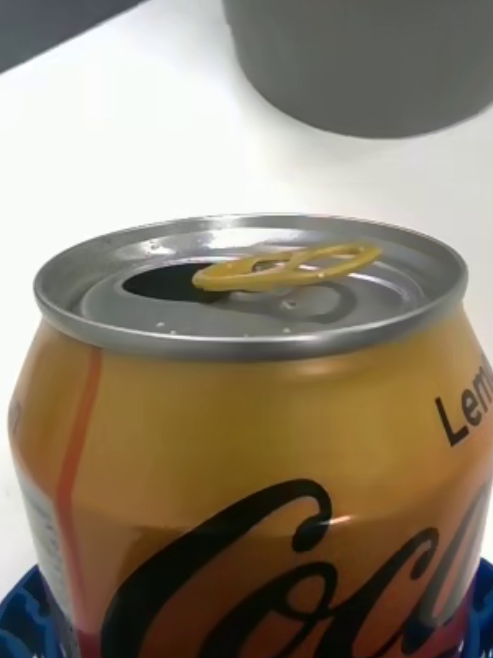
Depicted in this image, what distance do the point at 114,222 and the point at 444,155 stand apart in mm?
158

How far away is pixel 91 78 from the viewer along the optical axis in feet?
1.12

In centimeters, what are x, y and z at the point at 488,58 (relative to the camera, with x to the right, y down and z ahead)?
(10.4, -11.6, 27.4)

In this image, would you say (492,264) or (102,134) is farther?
(102,134)

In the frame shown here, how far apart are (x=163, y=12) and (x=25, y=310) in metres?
0.19

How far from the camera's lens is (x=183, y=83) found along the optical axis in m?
0.34

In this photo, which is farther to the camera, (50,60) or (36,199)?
(50,60)

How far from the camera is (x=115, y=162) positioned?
31.8cm

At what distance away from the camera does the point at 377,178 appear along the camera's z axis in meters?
0.30

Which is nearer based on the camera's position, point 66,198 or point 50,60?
point 66,198

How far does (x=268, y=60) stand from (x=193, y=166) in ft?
0.20

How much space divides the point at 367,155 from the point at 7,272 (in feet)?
0.58

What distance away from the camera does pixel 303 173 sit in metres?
0.31

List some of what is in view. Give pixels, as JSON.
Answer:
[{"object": "can", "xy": [262, 472]}]

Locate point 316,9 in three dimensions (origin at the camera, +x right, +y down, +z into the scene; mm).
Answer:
(27, -123, 250)

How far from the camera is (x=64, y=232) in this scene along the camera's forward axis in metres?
0.30

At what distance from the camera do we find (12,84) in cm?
34.4

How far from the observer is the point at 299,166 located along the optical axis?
307 millimetres
